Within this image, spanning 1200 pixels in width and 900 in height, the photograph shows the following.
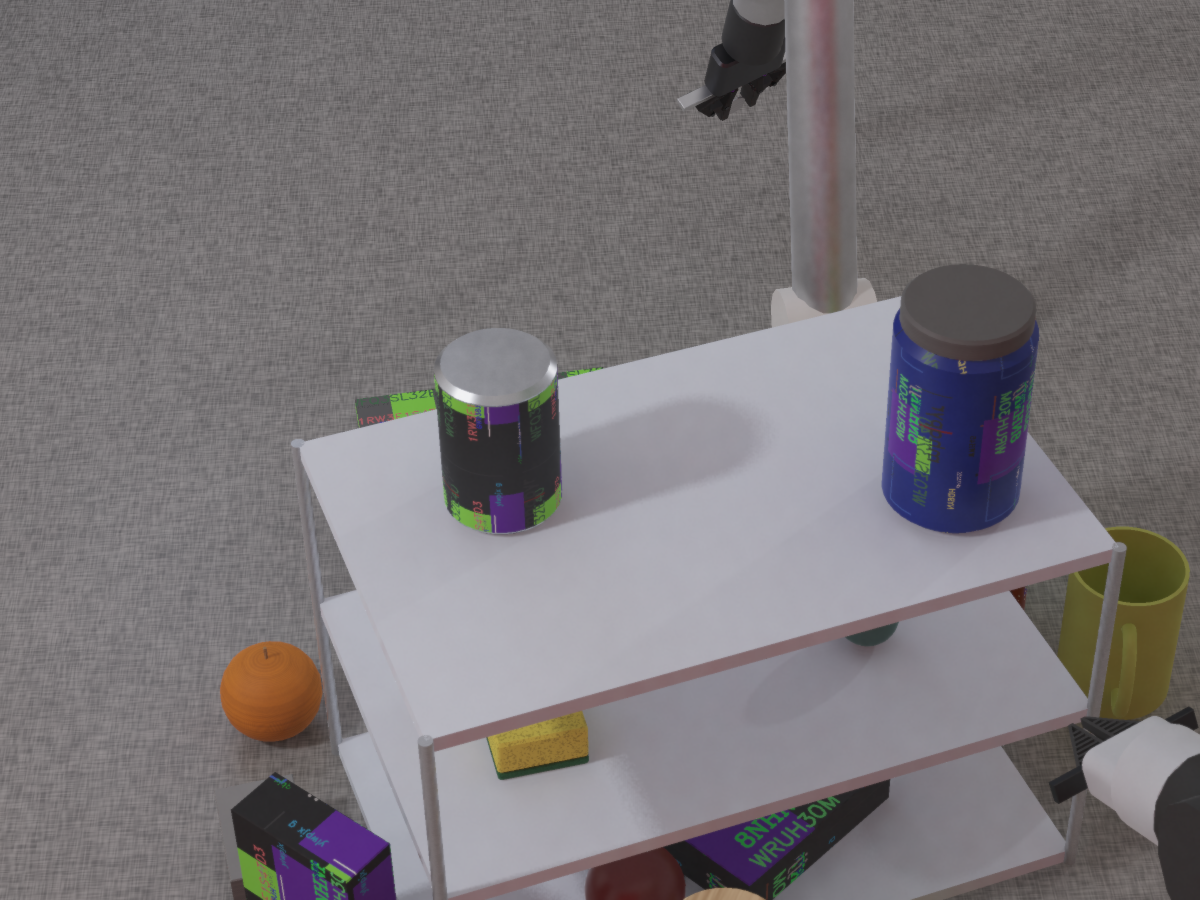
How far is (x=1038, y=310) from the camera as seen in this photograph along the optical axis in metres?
2.152

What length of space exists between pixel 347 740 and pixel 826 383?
441 millimetres

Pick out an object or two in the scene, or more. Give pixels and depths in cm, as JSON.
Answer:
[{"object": "can", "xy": [499, 430], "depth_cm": 144.8}, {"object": "jar", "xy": [959, 398], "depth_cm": 142.5}]

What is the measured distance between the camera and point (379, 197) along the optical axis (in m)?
2.307

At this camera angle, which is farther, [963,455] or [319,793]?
[319,793]

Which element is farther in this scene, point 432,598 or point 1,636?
point 1,636

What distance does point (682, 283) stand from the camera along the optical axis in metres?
2.193

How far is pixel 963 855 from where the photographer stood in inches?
65.60

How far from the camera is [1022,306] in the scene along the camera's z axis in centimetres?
142.7

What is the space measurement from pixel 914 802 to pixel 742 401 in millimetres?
321

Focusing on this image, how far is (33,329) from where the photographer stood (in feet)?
7.085

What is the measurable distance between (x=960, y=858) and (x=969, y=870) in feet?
0.038

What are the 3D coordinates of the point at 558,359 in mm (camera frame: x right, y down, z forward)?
(-36, -78, 2112)

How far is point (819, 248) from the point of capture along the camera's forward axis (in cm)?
192.8

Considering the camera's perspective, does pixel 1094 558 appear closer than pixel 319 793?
Yes

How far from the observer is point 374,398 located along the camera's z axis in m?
1.948

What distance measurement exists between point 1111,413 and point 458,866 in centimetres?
80.8

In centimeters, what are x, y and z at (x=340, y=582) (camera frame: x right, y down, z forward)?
(-20.2, 10.3, 190.2)
